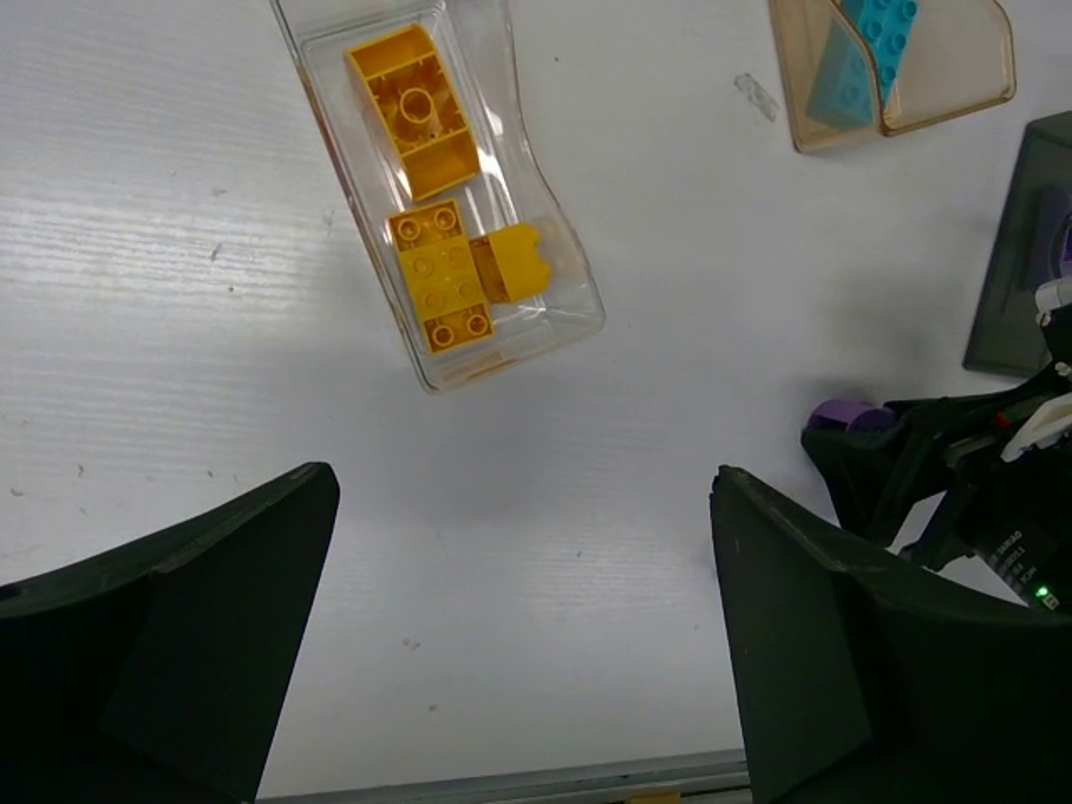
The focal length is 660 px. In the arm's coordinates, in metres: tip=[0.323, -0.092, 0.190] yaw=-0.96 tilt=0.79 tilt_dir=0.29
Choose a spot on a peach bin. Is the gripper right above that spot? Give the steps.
Peach bin: pixel (963, 92)
Spot straight below the gripper: (413, 391)
Gap right in the image ≈ 0.268 m
Gap up in the image ≈ 0.149 m
Image right, in the arm's axes = (cos(yaw), sin(yaw)) = (cos(-0.96), sin(-0.96)) = (0.574, -0.819)
Image up, in the arm's axes = (-sin(yaw), cos(yaw)) = (0.819, 0.574)
Move = gap right × image right + gap up × image up = 0.268 × (0.574, -0.819) + 0.149 × (0.819, 0.574) = (0.276, -0.134) m
New position = tip + move = (0.323, -0.092) + (0.276, -0.134) = (0.599, -0.226) m
Distance to move = √(0.276² + (-0.134)²) = 0.307 m
Lined up (within 0.02 m)? 0.307 ≥ 0.02, so no
